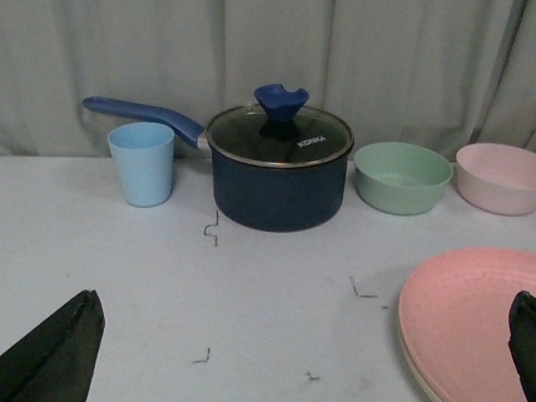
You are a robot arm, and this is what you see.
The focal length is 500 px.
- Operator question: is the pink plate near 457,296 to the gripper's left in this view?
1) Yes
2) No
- 2
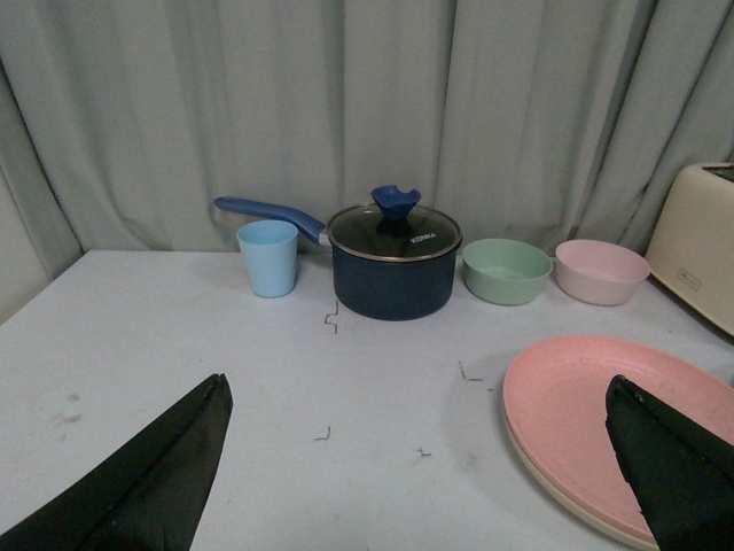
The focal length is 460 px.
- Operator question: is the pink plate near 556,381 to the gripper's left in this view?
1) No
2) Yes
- 1
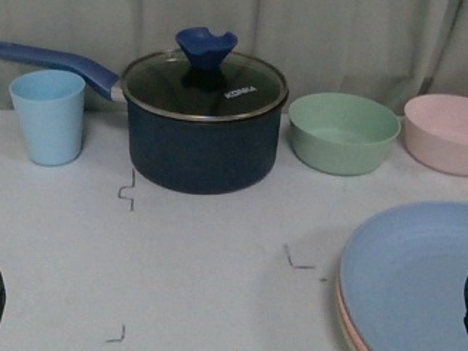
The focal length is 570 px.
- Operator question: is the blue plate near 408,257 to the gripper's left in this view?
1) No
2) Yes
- 1
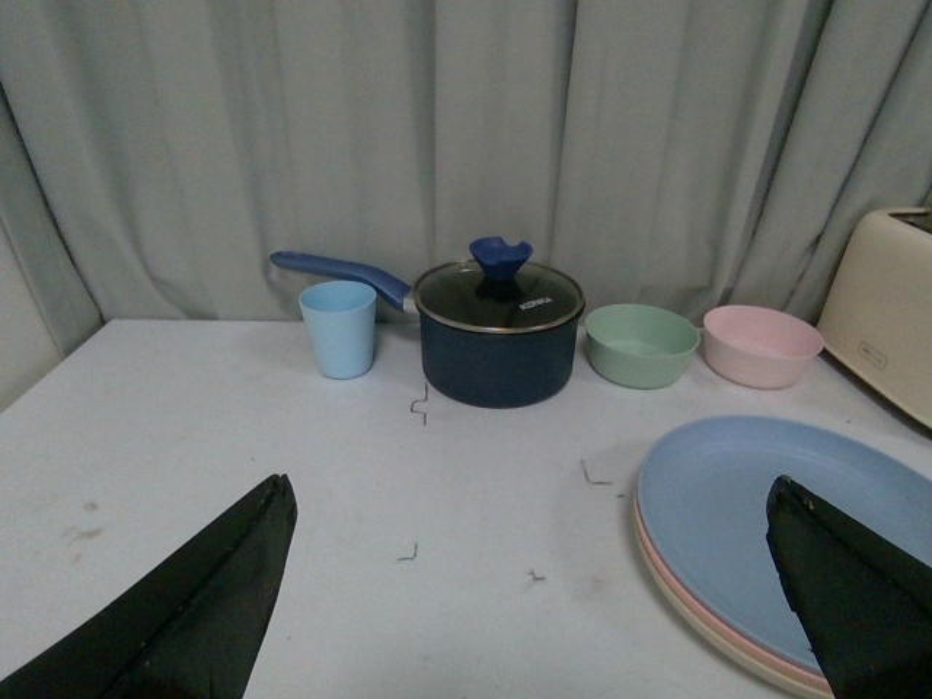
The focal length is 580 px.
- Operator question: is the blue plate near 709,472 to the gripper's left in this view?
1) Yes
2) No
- 2
